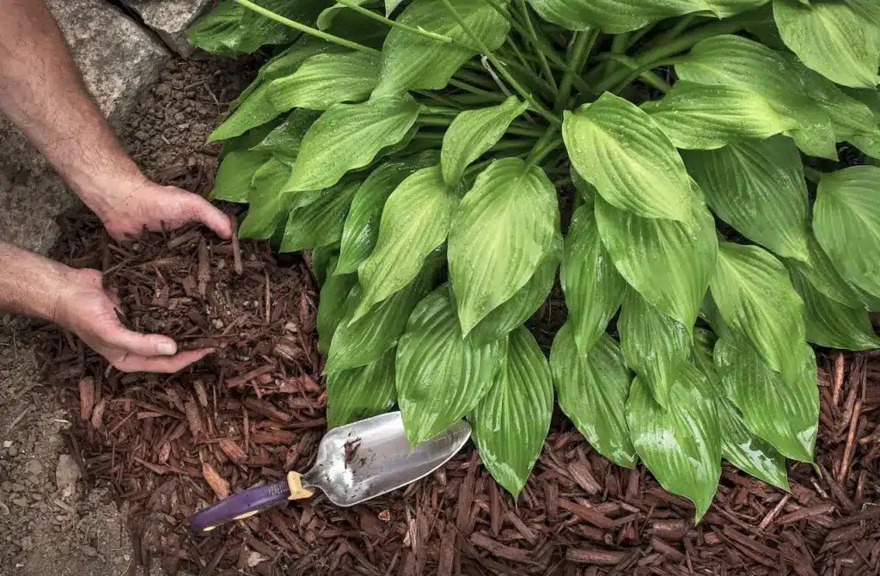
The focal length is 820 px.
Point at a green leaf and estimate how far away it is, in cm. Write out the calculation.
Location: (500, 237)
Edges: (463, 330), (528, 165)
Apparent size = sqrt((528 - 463)**2 + (330 - 165)**2) = 177 px
True size ~ 15.7 cm
Depth = focal length * true size / apparent size = 820 * 15.7 / 177 = 72.7 cm
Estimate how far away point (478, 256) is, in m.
0.724
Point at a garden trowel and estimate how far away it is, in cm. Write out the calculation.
Location: (347, 468)
Edges: (189, 520), (469, 428)
Apparent size = sqrt((469 - 189)**2 + (520 - 428)**2) = 295 px
True size ~ 30.3 cm
Depth = focal length * true size / apparent size = 820 * 30.3 / 295 = 84.2 cm
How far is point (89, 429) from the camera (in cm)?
92.3
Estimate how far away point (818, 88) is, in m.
0.770
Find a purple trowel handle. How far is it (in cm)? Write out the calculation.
Location: (240, 505)
Edges: (189, 526), (289, 487)
Apparent size = sqrt((289 - 189)**2 + (526 - 487)**2) = 107 px
True size ~ 10.6 cm
Depth = focal length * true size / apparent size = 820 * 10.6 / 107 = 81.2 cm
